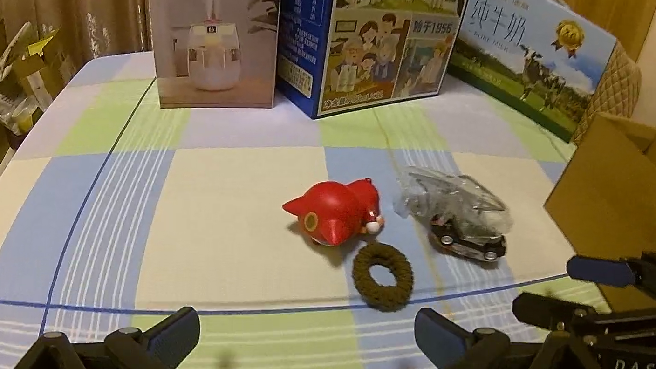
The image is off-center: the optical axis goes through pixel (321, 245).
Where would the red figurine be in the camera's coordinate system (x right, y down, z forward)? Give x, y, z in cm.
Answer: 1.6, -1.1, 22.8
